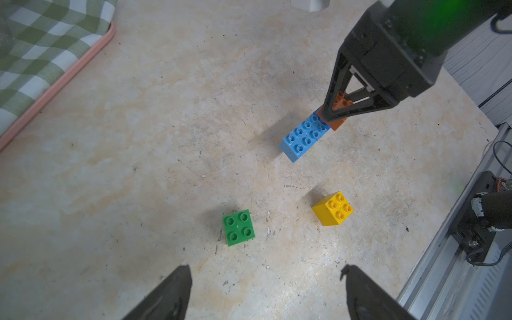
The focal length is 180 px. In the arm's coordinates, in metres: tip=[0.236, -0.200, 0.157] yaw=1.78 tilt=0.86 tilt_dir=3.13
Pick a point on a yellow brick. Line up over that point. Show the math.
Yellow brick: at (332, 208)
Spot straight below the gripper: (233, 253)
Offset right in the image ≈ 0.120 m
Offset up in the image ≈ 0.051 m
Image right, in the arm's axes = (cos(yaw), sin(yaw)) = (cos(1.78), sin(1.78)) = (-0.208, 0.978)
Image up, in the arm's axes = (-sin(yaw), cos(yaw)) = (-0.978, -0.208)
Move = offset right × image right + offset up × image up = 0.120 × (-0.208, 0.978) + 0.051 × (-0.978, -0.208) = (-0.075, 0.107) m
Target = tip + move = (0.236, -0.200) + (-0.075, 0.107) = (0.161, -0.093) m
Length of the move = √((-0.075)² + 0.107²) = 0.131 m
Lined up to begin with (within 0.02 m)? 0.131 ≥ 0.02, so no
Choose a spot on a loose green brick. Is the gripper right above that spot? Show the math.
Loose green brick: at (238, 227)
Spot straight below the gripper: (233, 253)
Offset right in the image ≈ 0.000 m
Offset up in the image ≈ 0.028 m
Image right, in the arm's axes = (cos(yaw), sin(yaw)) = (cos(1.78), sin(1.78)) = (-0.208, 0.978)
Image up, in the arm's axes = (-sin(yaw), cos(yaw)) = (-0.978, -0.208)
Move = offset right × image right + offset up × image up = 0.000 × (-0.208, 0.978) + 0.028 × (-0.978, -0.208) = (-0.027, -0.006) m
Target = tip + move = (0.236, -0.200) + (-0.027, -0.006) = (0.209, -0.206) m
Length of the move = √((-0.027)² + (-0.006)²) = 0.028 m
Lined up (within 0.02 m)? 0.028 ≥ 0.02, so no
